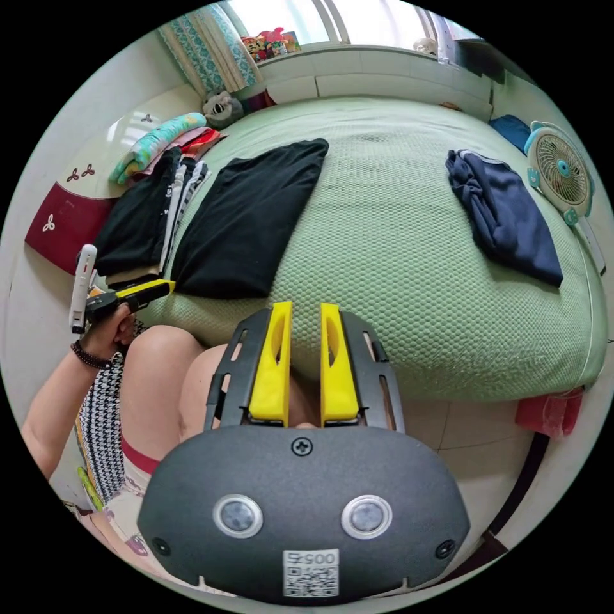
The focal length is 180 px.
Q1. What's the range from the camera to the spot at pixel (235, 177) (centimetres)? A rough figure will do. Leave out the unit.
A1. 34

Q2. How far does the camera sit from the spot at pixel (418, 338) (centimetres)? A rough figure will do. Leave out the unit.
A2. 19

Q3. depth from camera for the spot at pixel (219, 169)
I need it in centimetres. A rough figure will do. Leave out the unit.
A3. 46

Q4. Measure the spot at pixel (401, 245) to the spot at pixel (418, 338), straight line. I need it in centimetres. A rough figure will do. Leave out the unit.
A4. 13

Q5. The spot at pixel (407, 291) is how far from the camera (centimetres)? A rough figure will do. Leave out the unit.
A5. 20

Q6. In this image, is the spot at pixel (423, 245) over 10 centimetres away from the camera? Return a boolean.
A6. True

